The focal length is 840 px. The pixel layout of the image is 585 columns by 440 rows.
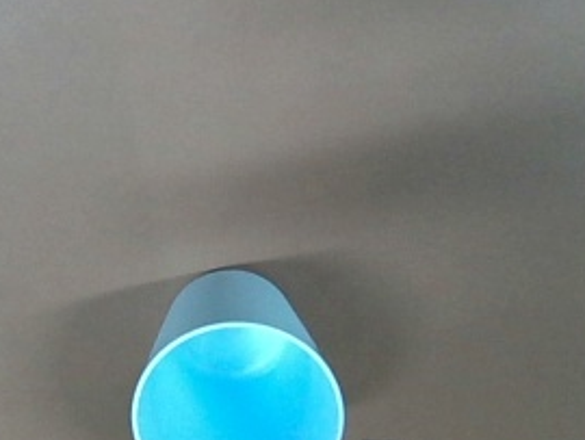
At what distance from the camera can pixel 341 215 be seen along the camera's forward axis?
38.1 centimetres

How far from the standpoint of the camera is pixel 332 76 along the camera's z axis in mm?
362

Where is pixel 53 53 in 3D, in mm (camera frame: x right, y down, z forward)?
(-101, -70, 341)

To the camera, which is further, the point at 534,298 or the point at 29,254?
the point at 534,298

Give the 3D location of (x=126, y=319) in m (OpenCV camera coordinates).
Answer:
(-0.076, 0.045, 0.381)

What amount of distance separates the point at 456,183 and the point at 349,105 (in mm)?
60

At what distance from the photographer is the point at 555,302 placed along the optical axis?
40.7 centimetres

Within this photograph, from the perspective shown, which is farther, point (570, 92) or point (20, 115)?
point (570, 92)

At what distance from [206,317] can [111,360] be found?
0.096 meters

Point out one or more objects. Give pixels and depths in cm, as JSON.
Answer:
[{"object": "cup", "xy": [237, 393], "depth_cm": 38.4}]

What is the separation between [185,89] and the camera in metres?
0.354

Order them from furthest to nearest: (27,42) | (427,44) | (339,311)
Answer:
(339,311) → (427,44) → (27,42)

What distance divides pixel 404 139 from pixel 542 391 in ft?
0.462

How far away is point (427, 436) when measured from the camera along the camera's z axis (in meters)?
0.419

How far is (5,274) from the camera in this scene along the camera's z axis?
0.367 m

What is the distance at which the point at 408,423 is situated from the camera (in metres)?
0.416

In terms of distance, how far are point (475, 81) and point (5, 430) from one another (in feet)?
0.876

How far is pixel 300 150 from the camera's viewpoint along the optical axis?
36.9 centimetres
